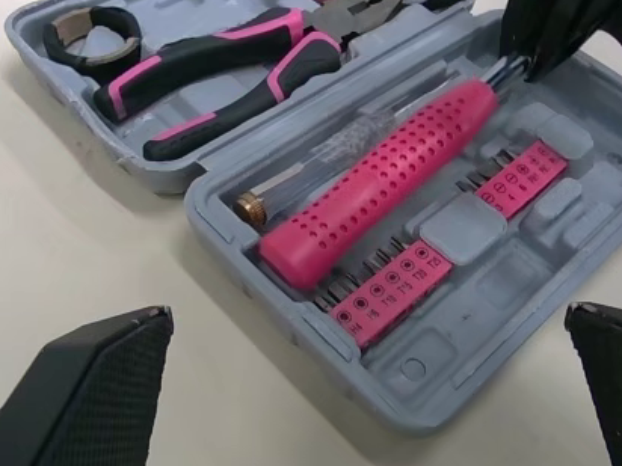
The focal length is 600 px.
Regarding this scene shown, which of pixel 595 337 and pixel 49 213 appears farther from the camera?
pixel 49 213

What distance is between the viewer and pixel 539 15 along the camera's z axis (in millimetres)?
218

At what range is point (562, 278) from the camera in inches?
7.81

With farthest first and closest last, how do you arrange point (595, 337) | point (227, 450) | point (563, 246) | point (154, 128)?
1. point (154, 128)
2. point (563, 246)
3. point (227, 450)
4. point (595, 337)

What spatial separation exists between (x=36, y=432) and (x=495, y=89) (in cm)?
20.5

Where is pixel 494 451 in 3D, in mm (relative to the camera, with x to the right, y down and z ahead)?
(57, 68, 180)

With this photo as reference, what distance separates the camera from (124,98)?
0.802 feet

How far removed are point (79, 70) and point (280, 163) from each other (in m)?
0.098

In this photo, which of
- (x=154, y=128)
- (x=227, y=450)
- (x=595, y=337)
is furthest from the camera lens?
(x=154, y=128)

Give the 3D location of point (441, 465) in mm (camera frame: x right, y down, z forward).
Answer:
(40, 71, 177)

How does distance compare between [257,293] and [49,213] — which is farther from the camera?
[49,213]

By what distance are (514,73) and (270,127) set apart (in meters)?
0.095

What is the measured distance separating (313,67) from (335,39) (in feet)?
0.073

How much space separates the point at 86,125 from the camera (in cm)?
23.4

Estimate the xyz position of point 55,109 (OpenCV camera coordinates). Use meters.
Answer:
(-0.108, -0.052, 0.258)

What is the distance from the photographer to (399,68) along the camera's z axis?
256 millimetres

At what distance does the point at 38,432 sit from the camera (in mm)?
61

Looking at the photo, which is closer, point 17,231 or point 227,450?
point 227,450

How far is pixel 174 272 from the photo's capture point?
0.214 meters

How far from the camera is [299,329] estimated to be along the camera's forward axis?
183 mm

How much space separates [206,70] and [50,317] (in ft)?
0.405

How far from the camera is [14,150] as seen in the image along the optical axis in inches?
9.61

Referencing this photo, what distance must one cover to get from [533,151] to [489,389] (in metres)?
0.099
